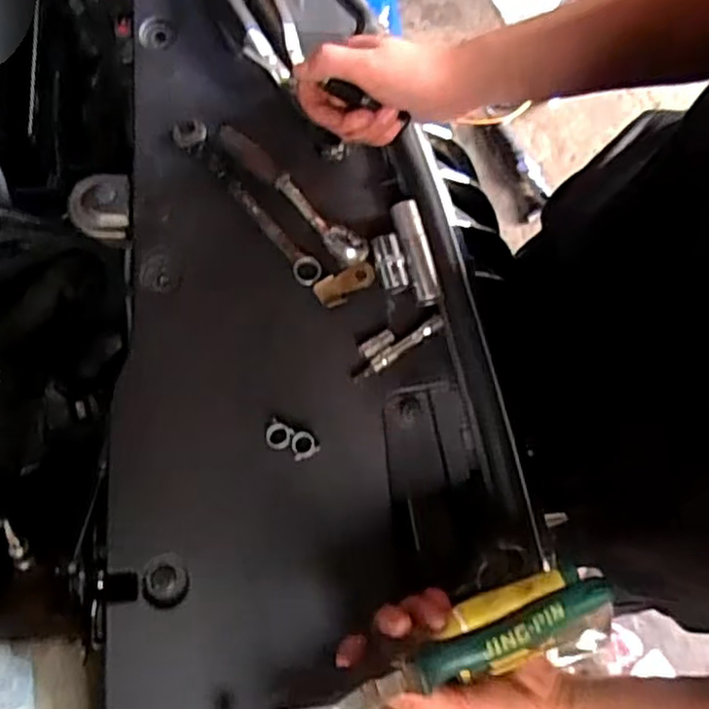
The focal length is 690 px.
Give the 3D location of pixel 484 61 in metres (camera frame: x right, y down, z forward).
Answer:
(0.086, -0.195, 0.451)

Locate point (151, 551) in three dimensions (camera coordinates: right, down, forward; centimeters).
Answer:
(-13.8, 13.1, 47.2)

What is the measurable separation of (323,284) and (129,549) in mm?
225

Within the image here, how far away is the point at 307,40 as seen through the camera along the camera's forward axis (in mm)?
566

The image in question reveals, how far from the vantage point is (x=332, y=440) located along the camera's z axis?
1.572ft

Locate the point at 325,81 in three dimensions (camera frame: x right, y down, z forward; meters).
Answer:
(-0.020, -0.186, 0.458)

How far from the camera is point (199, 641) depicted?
471mm

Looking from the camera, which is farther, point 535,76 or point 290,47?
point 290,47

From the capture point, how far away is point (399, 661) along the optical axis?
37.9 centimetres

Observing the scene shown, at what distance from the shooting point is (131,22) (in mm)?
545

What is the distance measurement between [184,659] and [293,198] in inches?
12.75

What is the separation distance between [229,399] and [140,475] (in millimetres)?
78

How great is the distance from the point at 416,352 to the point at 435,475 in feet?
0.284

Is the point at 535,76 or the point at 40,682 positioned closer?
the point at 535,76

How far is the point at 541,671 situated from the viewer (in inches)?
17.03

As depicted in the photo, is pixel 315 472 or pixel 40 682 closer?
pixel 315 472

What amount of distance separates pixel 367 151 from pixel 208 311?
17.0cm

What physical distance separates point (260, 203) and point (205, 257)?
5.7 cm

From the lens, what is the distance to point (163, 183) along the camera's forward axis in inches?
20.17

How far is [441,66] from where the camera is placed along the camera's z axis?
0.453 metres

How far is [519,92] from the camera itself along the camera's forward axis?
0.464m
